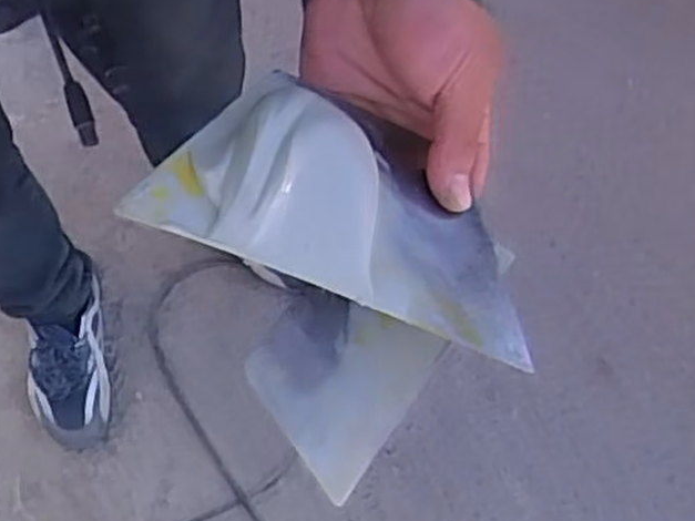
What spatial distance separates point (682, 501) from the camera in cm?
122.2

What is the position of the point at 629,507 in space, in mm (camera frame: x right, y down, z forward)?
(393, 346, 1216)

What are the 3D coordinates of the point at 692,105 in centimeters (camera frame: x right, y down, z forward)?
(56.4, -25.4, 143.6)

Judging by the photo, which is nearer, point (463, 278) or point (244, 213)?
point (244, 213)

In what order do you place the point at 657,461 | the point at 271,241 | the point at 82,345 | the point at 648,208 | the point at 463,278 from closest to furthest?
the point at 271,241
the point at 463,278
the point at 82,345
the point at 657,461
the point at 648,208

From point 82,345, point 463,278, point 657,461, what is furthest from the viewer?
point 657,461

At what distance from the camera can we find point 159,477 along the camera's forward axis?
3.791 feet

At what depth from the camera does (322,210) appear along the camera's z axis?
35.1cm

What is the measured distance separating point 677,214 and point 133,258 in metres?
0.86

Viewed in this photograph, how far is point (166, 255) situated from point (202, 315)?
110 mm

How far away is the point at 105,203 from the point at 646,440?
0.87 metres

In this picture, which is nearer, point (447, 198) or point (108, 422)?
point (447, 198)

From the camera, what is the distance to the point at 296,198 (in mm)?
346

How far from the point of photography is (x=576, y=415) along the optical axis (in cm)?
125.1

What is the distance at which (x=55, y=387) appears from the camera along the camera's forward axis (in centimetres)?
110.6

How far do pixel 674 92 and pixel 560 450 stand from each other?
0.63 meters

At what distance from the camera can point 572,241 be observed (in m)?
1.33

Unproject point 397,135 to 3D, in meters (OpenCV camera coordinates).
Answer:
(0.024, -0.060, 0.409)

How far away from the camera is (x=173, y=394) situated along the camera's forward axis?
3.908 ft

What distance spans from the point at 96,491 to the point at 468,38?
96.3 centimetres

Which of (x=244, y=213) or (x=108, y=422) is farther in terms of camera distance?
(x=108, y=422)

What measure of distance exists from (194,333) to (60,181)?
31.5 cm

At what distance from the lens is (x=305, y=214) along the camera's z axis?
346 millimetres
